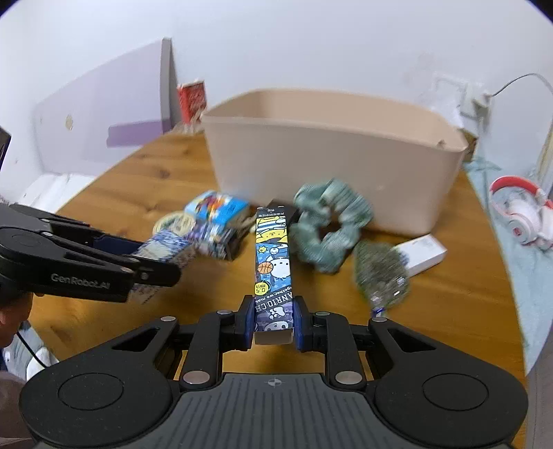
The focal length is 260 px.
To grasp the cartoon box at (273,283), the gripper must open about 0.8 inches.
